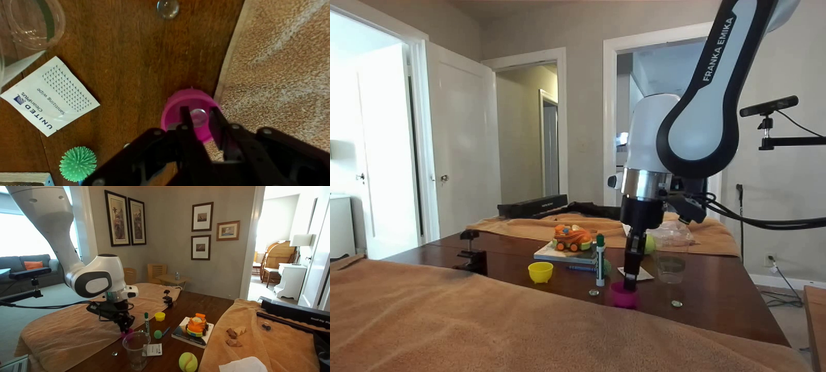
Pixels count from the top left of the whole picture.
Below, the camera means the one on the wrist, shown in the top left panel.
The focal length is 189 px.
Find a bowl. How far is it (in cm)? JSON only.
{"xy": [191, 96], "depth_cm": 17.1}
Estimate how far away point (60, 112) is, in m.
0.210
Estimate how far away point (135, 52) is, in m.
0.184
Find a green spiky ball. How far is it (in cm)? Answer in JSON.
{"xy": [78, 164], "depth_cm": 21.3}
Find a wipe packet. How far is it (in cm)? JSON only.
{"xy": [51, 96], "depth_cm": 20.1}
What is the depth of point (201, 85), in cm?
20.1
